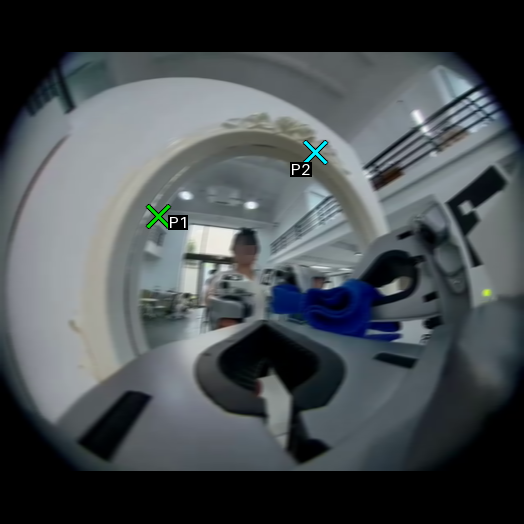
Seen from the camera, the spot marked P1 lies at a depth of 143 millimeters.
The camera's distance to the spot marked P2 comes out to 216 millimeters.
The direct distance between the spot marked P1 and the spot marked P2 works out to 331 millimeters.
